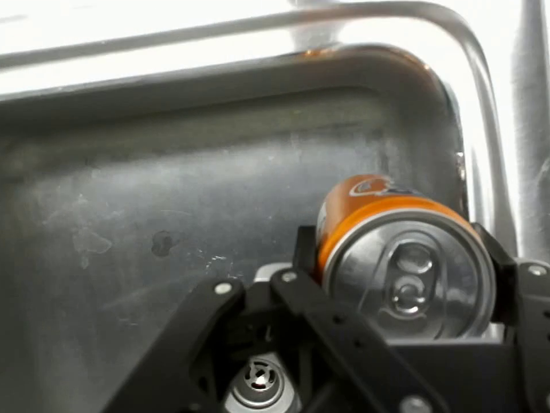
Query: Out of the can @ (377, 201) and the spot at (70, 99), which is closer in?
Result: The can @ (377, 201) is in front.
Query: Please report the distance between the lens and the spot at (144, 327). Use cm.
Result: 40.6 cm from the camera.
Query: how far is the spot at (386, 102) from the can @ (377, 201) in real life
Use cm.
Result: It's about 21.2 cm.
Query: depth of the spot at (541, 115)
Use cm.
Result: It's 21.8 cm away.
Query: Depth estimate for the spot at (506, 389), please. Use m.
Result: Its depth is about 0.077 m.
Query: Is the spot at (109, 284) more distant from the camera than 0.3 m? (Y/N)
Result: Y
